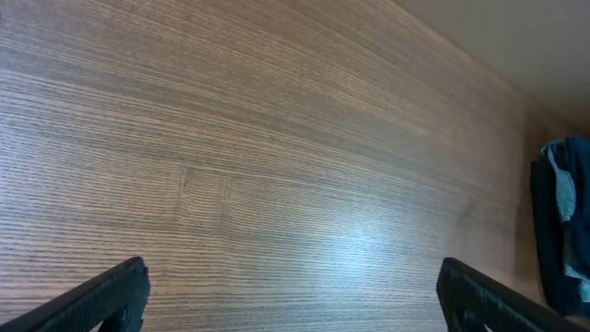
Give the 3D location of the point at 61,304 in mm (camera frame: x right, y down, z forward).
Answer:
(-50, 30, 64)

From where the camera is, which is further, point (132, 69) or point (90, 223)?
point (132, 69)

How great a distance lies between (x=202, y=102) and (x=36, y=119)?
108 mm

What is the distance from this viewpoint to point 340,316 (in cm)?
28.3

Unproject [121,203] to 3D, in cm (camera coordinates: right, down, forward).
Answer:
(-12.1, 2.5, 20.6)

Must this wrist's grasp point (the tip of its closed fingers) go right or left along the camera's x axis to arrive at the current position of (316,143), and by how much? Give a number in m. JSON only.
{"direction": "right", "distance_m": 0.022}

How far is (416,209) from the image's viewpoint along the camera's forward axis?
36.2 cm

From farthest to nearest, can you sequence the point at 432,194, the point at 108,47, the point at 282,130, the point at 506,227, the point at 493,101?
the point at 493,101, the point at 506,227, the point at 432,194, the point at 282,130, the point at 108,47

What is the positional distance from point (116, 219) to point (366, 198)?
23.3 cm

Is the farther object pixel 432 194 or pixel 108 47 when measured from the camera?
pixel 432 194

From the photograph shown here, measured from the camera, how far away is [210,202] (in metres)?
0.24

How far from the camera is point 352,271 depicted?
299 mm

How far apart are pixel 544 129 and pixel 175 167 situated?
2.325ft

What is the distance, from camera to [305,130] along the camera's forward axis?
0.30 m

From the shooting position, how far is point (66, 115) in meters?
0.20

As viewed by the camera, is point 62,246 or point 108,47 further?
point 108,47

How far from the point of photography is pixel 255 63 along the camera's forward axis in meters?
0.28

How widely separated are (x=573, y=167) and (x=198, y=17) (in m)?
0.63

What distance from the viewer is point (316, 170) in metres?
0.29

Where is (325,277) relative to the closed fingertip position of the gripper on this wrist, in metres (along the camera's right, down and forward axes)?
(0.029, 0.070, 0.187)

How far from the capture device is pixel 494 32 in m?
0.44

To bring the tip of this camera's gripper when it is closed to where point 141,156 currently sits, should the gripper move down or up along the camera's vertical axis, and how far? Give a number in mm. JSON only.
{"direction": "up", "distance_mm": 41}

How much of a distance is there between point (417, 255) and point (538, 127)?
0.46 meters

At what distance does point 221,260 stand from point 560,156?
0.62m

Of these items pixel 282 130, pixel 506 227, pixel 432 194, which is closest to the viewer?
pixel 282 130

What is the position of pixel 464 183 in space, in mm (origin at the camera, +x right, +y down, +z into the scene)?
(240, 24, 423)

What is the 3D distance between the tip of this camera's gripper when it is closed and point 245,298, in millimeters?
166
